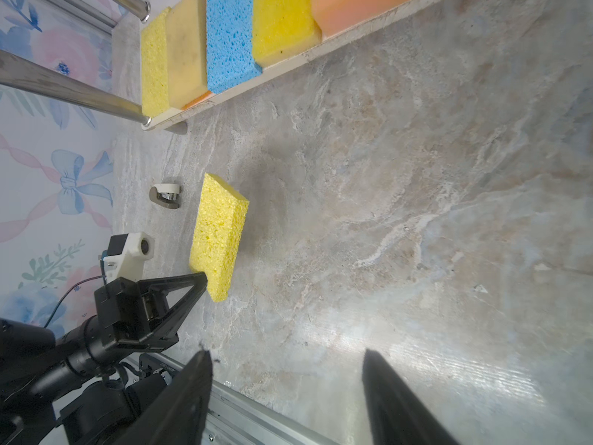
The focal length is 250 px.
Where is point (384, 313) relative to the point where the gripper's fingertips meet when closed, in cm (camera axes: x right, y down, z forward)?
(9.5, 3.8, 16.8)

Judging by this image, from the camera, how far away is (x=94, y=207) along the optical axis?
62.0 cm

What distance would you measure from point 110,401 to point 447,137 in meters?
0.545

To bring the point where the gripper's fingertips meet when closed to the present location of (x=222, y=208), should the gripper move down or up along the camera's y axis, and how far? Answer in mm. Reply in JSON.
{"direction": "up", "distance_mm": 64}

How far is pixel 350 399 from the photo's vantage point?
280mm

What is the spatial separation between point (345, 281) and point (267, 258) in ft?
0.373

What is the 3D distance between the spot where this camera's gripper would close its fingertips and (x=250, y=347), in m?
0.297

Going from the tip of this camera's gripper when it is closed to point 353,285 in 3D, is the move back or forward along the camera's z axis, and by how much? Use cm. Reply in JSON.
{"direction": "forward", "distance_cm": 18.6}

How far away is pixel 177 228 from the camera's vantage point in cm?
45.7

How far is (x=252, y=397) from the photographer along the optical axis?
1.169ft

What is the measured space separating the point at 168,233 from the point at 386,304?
40.4 centimetres

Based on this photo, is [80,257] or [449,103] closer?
[449,103]

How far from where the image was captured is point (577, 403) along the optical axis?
0.191 meters

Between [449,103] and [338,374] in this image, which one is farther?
[338,374]

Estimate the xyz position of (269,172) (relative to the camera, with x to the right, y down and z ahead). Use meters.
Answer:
(-0.039, -0.064, 0.343)

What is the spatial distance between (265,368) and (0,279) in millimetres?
579

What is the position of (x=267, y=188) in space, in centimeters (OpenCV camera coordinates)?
(-4.1, -4.3, 34.4)

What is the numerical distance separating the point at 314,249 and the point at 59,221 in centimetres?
62.9

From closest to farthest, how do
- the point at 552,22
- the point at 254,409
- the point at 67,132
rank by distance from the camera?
the point at 552,22 → the point at 254,409 → the point at 67,132

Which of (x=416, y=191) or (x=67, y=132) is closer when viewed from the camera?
(x=416, y=191)

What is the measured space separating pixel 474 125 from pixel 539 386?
7.94 inches

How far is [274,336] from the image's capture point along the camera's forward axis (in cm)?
33.7

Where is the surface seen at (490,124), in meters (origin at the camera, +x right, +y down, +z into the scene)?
(0.163, -0.077, 0.218)

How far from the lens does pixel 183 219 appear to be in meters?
0.446

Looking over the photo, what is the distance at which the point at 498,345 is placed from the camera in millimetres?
214

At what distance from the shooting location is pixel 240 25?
10.33 inches

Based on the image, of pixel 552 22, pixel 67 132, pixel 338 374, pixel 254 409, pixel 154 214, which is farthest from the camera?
pixel 67 132
